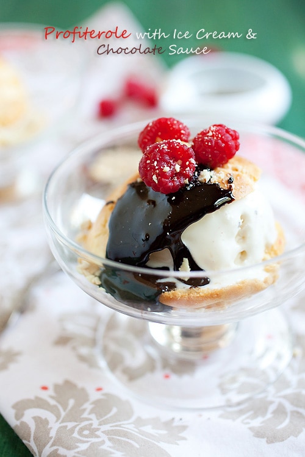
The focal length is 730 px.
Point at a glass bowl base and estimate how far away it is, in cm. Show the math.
Position in the image: (200, 365)
Edges: (105, 361), (290, 359)
Size in the image = sqrt((290 - 105)^2 + (361 - 359)^2) = 185 px
True size: about 7.3 cm
Depth = focal length * true size / size in the image = 730 * 7.3 / 185 = 28.8 cm
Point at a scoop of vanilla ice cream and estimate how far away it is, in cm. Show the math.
Position in the image: (232, 234)
Edges: (192, 255), (272, 213)
Size in the image = sqrt((272 - 192)^2 + (255 - 213)^2) = 90 px
True size: about 3.2 cm
Depth = focal length * true size / size in the image = 730 * 3.2 / 90 = 26.0 cm
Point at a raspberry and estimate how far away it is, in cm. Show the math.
Position in the image: (167, 166)
Edges: (143, 180), (193, 150)
Size in the image = sqrt((193 - 143)^2 + (180 - 150)^2) = 58 px
True size: about 2.0 cm
Depth = focal length * true size / size in the image = 730 * 2.0 / 58 = 25.2 cm
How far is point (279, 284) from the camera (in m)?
0.26
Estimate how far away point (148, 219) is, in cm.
25.5
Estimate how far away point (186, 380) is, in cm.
28.0
